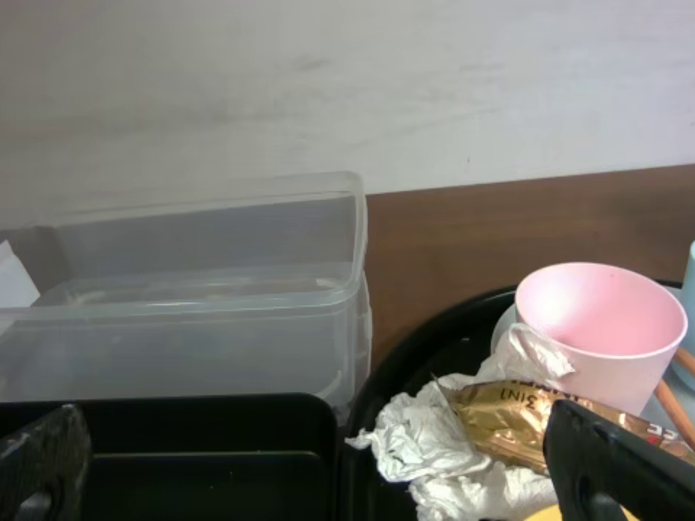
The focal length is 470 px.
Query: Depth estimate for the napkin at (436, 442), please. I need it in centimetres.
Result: ~26.8 centimetres
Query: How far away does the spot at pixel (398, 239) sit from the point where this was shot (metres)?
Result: ~0.513 metres
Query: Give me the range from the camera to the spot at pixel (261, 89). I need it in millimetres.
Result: ~550 millimetres
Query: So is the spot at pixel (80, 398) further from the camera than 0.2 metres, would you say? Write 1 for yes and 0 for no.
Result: 1
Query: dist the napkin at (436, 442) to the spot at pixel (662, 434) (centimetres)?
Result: ~10.7 centimetres
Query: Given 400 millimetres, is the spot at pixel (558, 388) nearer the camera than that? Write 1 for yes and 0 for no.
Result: 1
